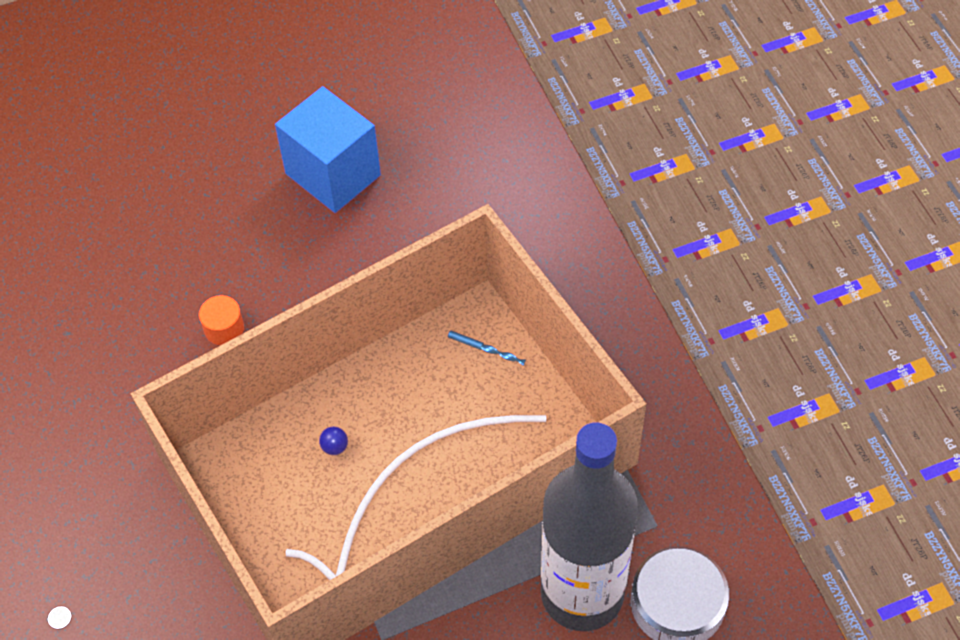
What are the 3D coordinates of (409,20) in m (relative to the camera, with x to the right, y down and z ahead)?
(-0.081, -0.342, 1.773)

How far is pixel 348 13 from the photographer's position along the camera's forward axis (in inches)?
70.11

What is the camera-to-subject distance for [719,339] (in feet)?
7.56

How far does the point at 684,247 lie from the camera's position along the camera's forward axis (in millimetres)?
2391

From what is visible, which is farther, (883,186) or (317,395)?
(883,186)

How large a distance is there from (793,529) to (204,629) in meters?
1.01

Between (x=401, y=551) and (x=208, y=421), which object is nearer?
(x=401, y=551)

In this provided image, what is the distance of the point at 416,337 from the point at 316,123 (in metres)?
0.24

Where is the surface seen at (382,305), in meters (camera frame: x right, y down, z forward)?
(-0.095, -0.014, 1.503)

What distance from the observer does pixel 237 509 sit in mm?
1455

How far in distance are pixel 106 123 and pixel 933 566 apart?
1.23 metres

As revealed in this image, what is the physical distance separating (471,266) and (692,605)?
404 millimetres

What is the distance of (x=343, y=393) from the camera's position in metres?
1.52

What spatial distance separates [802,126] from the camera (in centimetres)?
250.8

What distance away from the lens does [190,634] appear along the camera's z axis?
139.5 cm

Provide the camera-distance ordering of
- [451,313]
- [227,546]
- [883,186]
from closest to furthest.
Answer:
[227,546] → [451,313] → [883,186]

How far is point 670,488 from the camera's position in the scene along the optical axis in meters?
1.46
